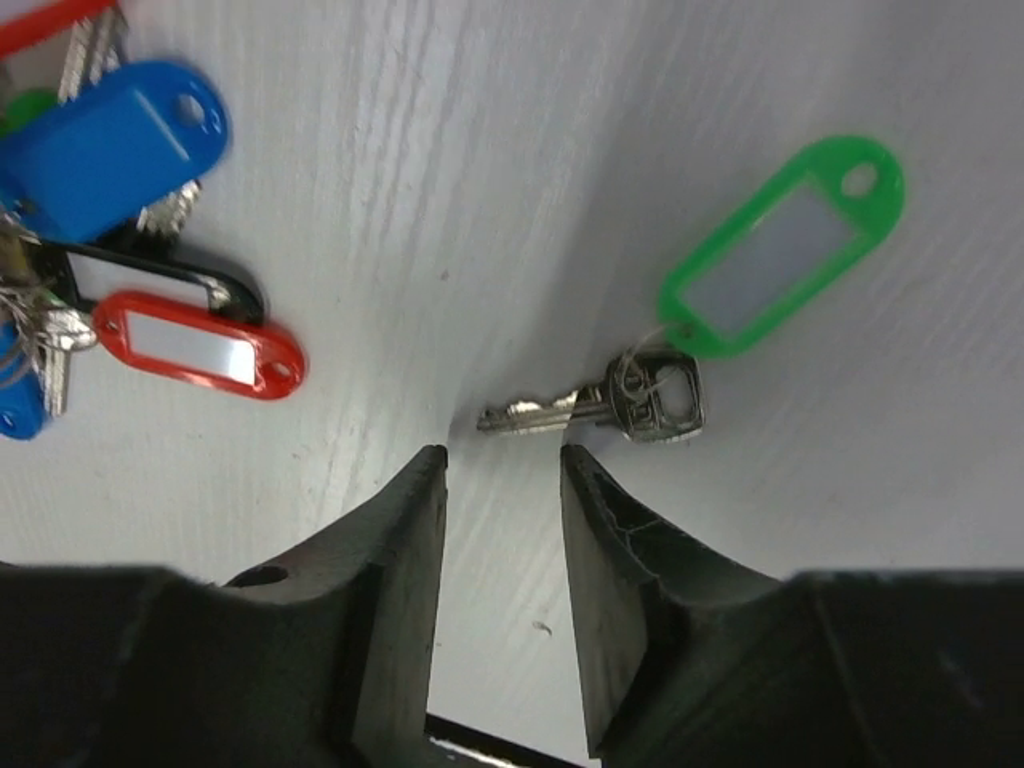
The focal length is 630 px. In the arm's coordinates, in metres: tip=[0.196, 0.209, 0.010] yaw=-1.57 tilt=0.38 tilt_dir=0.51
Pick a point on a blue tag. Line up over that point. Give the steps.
Blue tag: pixel (140, 135)
Where the gripper would land: (507, 446)
Error right in the picture ≈ -0.072 m
Error up in the picture ≈ 0.071 m
Picture right, in the arm's axes = (cos(yaw), sin(yaw)) = (cos(-1.57), sin(-1.57)) = (0.001, -1.000)
Picture up, in the arm's axes = (-sin(yaw), cos(yaw)) = (1.000, 0.001)
Move = error right · picture right + error up · picture up = -0.072 · (0.001, -1.000) + 0.071 · (1.000, 0.001) = (0.071, 0.072) m
New position = tip + move = (0.196, 0.209) + (0.071, 0.072) = (0.267, 0.281) m
Length of the move = √(0.071² + 0.072²) = 0.101 m
Lined up before moving (within 0.02 m)? 0.101 ≥ 0.02, so no
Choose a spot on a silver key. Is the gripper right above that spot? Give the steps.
Silver key: pixel (628, 400)
Where the gripper would land: (507, 446)
Error right in the picture ≈ 0.027 m
Error up in the picture ≈ 0.018 m
Picture right, in the arm's axes = (cos(yaw), sin(yaw)) = (cos(-1.57), sin(-1.57)) = (0.001, -1.000)
Picture up, in the arm's axes = (-sin(yaw), cos(yaw)) = (1.000, 0.001)
Move = error right · picture right + error up · picture up = 0.027 · (0.001, -1.000) + 0.018 · (1.000, 0.001) = (0.018, -0.027) m
New position = tip + move = (0.196, 0.209) + (0.018, -0.027) = (0.214, 0.182) m
Length of the move = √(0.018² + (-0.027)²) = 0.032 m
Lined up (within 0.02 m)? 0.032 ≥ 0.02, so no
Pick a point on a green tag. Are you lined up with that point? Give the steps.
Green tag: pixel (829, 207)
Where the gripper would land: (507, 446)
Error right in the picture ≈ 0.058 m
Error up in the picture ≈ 0.063 m
Picture right, in the arm's axes = (cos(yaw), sin(yaw)) = (cos(-1.57), sin(-1.57)) = (0.001, -1.000)
Picture up, in the arm's axes = (-sin(yaw), cos(yaw)) = (1.000, 0.001)
Move = error right · picture right + error up · picture up = 0.058 · (0.001, -1.000) + 0.063 · (1.000, 0.001) = (0.063, -0.058) m
New position = tip + move = (0.196, 0.209) + (0.063, -0.058) = (0.259, 0.151) m
Length of the move = √(0.063² + (-0.058)²) = 0.086 m
Lined up (within 0.02 m)? 0.086 ≥ 0.02, so no
